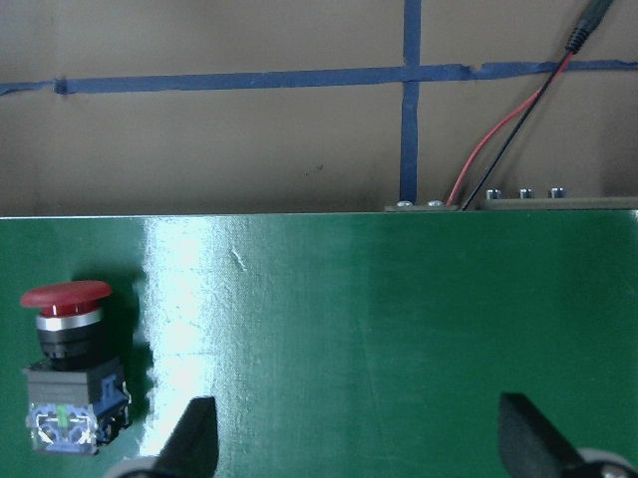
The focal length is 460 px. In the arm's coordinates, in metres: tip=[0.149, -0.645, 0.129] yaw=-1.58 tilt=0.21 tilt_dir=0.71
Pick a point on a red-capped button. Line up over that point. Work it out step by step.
Red-capped button: at (65, 299)
Where the gripper would land: (365, 364)
Gap right in the picture ≈ -0.142 m
Gap up in the picture ≈ 0.034 m
Picture right, in the arm's axes = (cos(yaw), sin(yaw)) = (cos(-1.58), sin(-1.58)) = (-0.009, -1.000)
Picture up, in the arm's axes = (-sin(yaw), cos(yaw)) = (1.000, -0.009)
Move = gap right * picture right + gap up * picture up = -0.142 * (-0.009, -1.000) + 0.034 * (1.000, -0.009) = (0.035, 0.142) m
Goal = tip + move = (0.149, -0.645) + (0.035, 0.142) = (0.184, -0.503) m
Distance to move = sqrt(0.035^2 + 0.142^2) = 0.146 m
Lined up before the move (within 0.02 m)? 0.146 >= 0.02, so no
